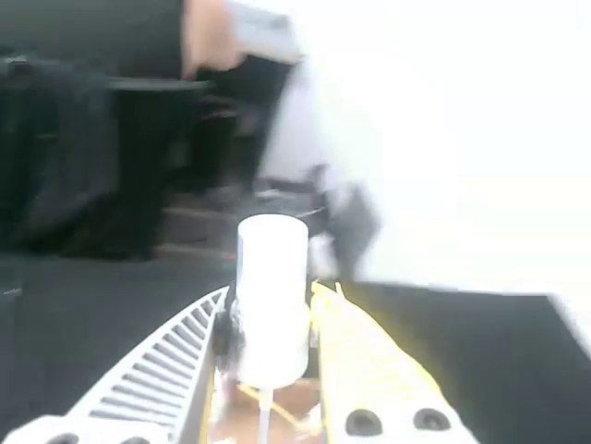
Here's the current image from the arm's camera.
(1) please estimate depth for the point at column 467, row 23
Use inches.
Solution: Maybe 42.0 inches.
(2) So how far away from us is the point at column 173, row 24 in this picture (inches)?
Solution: The point at column 173, row 24 sits about 28.1 inches away.
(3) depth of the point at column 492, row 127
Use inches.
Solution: Around 38.3 inches.
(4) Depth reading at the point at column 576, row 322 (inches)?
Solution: Its depth is about 29.6 inches.
